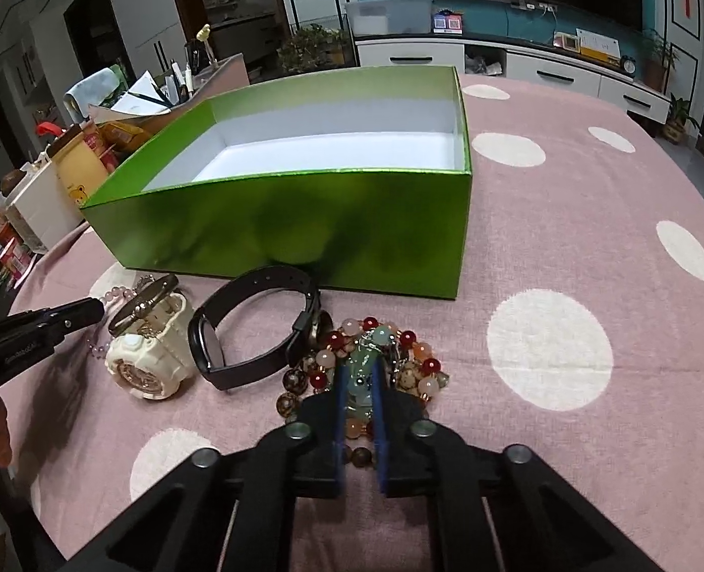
### For this image, determine the depth of the spot at (136, 427).
13.3 centimeters

### Check: the spot at (538, 211) nearer than 10 centimeters to camera? Write 1 for yes and 0 for no.
0

### What depth does the camera see the spot at (293, 43) at?
145.8 centimeters

